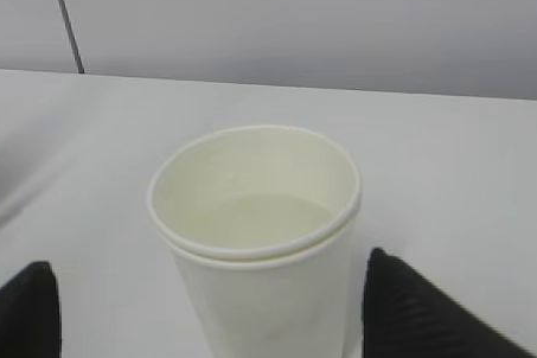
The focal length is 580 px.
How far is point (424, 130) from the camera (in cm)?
38.6
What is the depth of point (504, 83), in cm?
43.1
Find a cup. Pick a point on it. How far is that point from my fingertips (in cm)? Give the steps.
Where the fingertips would meet: at (210, 291), depth ~ 12.1 cm
Cup: at (254, 205), depth ~ 24.3 cm
Ahead = object depth - fingertip depth = 24.3 - 12.1 = 12.2 cm
Right of the fingertips ~ 1.7 cm
Down from the fingertips ~ -1.0 cm
Distance = sqrt(ahead**2 + right**2 + down**2) = sqrt(12.2**2 + 1.7**2 + (-1.0)**2) = 12.4 cm
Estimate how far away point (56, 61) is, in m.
0.583
